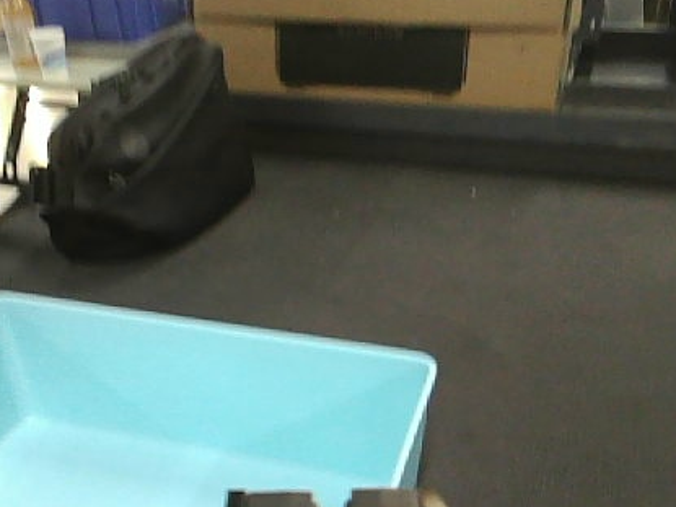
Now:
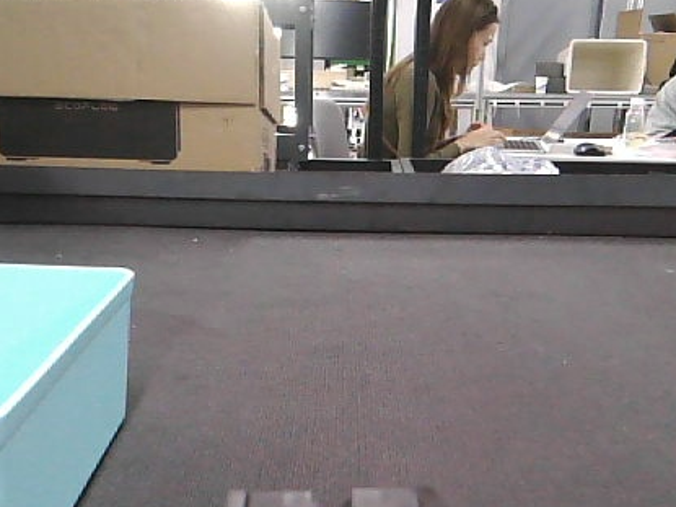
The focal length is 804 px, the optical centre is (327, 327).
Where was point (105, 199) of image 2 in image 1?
[381, 135]
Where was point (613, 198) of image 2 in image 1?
out of view
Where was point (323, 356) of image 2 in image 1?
[623, 418]
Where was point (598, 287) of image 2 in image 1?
out of view
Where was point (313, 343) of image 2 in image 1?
[611, 392]
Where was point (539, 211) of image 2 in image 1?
out of view
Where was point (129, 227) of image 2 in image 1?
[404, 165]
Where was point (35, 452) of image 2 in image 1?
out of view
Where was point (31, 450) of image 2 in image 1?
out of view
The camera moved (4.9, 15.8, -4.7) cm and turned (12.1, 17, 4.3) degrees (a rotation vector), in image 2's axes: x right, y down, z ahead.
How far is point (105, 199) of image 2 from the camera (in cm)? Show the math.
Same point in image 1: (381, 135)
Lens distortion: small
Corrected for the turn = (381, 135) rotated by (-12.1, -17, -4.3) degrees = (132, 312)
Shift in y = 312 - 199 = 113 px
Pixels from centre = 312 - 327 = -15 px
Depth = (focal length * move down - pixels from centre * move ahead) / shift = (804 * 15.8 - (-15) * (-4.7)) / 113 = (12703.2 - 70.5) / 113 = 12632.7 / 113 = 111.8 cm
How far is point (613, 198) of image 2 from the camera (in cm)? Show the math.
Same point in image 1: out of view, so can't triangulate
Depth ≈ 106.9 cm
